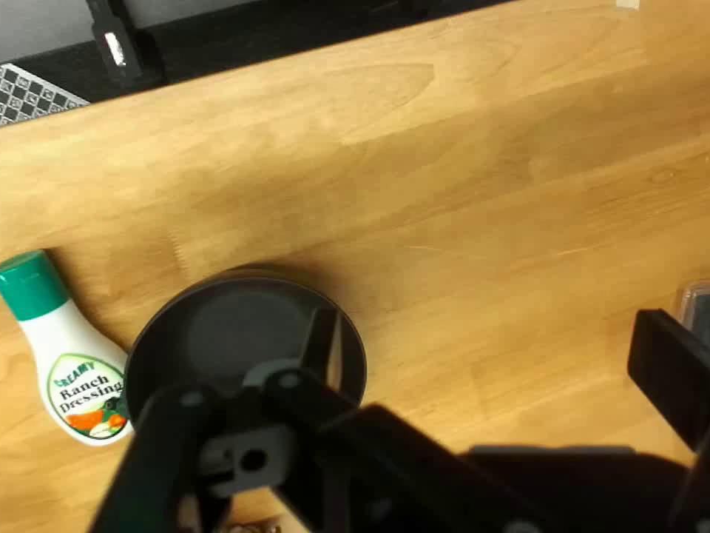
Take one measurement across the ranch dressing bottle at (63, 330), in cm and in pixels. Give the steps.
Physical size ≈ 14.9 cm
Edges: (30, 252), (111, 443)
Size in pixels = √((111 − 30)² + (443 − 252)²) = 207 px
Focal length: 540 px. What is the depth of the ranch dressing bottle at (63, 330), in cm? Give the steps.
Distance from the camera = focal length × physical size / size in pixels = 540 × 14.9 / 207 = 38.9 cm
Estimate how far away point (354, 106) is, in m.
0.409
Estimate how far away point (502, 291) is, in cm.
49.9
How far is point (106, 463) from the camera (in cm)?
45.5
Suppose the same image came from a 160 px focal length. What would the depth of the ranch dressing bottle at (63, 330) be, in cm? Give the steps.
Distance from the camera = focal length × physical size / size in pixels = 160 × 14.9 / 207 = 11.5 cm
